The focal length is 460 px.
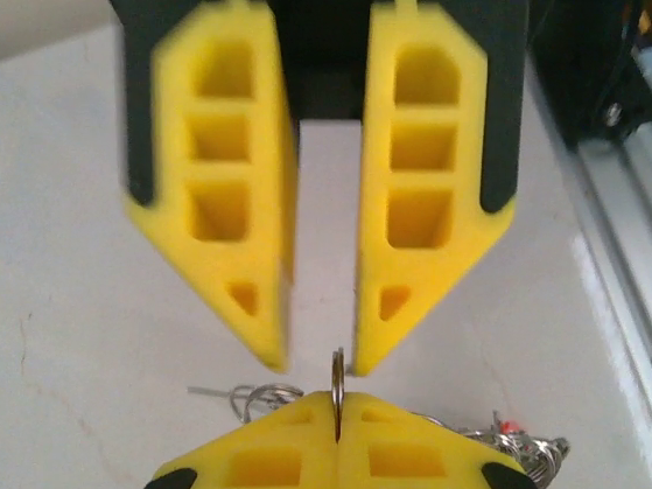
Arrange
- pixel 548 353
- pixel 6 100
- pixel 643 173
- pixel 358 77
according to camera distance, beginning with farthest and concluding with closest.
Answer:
pixel 6 100 → pixel 643 173 → pixel 548 353 → pixel 358 77

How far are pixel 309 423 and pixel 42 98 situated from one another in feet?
2.15

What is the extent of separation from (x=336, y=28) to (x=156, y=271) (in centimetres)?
34.7

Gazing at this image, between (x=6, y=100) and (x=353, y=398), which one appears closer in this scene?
(x=353, y=398)

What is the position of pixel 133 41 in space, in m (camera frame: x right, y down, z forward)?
(-0.033, -0.035, 0.079)

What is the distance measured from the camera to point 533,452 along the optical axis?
0.850ft

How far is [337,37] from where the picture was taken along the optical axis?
0.11m

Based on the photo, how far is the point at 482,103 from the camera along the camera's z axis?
0.08m

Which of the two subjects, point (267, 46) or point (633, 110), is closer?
point (267, 46)

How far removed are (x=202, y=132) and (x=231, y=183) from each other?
0.037 feet

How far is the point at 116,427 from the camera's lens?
1.154ft

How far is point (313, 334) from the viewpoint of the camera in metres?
0.34

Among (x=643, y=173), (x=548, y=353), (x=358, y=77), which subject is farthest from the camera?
(x=643, y=173)

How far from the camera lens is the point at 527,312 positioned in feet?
0.99

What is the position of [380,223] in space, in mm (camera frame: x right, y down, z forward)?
(9, -3, 77)

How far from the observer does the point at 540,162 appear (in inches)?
13.69

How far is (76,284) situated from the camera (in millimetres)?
429

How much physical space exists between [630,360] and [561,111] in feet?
0.64

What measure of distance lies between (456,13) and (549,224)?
0.28 metres

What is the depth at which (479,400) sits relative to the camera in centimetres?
28.8

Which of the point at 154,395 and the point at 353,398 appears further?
the point at 154,395

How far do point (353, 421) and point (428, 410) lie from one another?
0.783ft

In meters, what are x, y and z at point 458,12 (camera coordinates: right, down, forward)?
(0.022, -0.039, 0.077)
